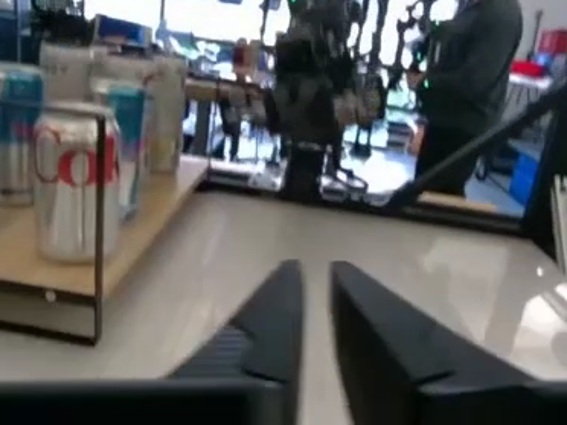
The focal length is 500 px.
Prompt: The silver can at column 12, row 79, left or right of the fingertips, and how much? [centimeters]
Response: Left by 24.9 centimetres

